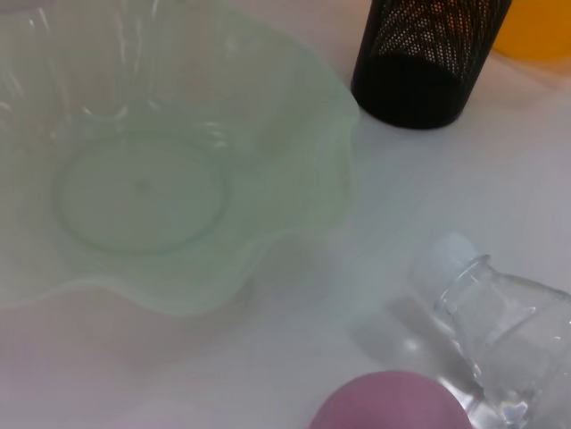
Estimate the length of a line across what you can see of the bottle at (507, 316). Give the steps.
Real size ≈ 4.5 cm
Opposite edges: (459, 348), (552, 288)
Size in pixels = sqrt((552 - 459)^2 + (348 - 288)^2) = 111 px
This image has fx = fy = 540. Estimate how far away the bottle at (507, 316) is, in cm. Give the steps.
Distance from the camera = focal length * real size / size in pixels = 540 * 4.5 / 111 = 21.9 cm
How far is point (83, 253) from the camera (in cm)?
26.2
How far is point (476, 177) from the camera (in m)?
0.335
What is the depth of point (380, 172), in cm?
32.8
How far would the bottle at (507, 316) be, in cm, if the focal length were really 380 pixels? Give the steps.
Distance from the camera = focal length * real size / size in pixels = 380 * 4.5 / 111 = 15.4 cm
